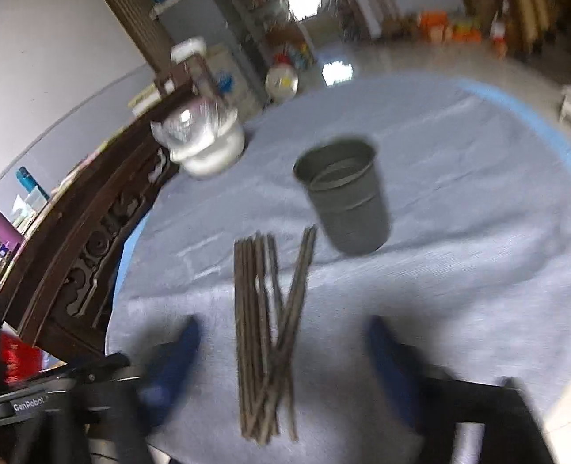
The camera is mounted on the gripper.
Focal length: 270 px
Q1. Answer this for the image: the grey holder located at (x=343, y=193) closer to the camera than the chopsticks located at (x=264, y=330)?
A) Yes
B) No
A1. A) Yes

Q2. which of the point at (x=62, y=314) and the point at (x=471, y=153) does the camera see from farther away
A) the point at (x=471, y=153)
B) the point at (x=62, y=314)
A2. B) the point at (x=62, y=314)

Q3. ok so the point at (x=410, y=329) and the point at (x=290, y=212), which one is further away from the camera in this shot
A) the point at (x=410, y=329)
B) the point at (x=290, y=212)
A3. B) the point at (x=290, y=212)

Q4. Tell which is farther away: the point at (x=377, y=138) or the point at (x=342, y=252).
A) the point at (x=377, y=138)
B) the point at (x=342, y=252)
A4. A) the point at (x=377, y=138)

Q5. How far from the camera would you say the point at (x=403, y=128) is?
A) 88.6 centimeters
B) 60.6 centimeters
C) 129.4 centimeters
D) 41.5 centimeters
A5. D) 41.5 centimeters

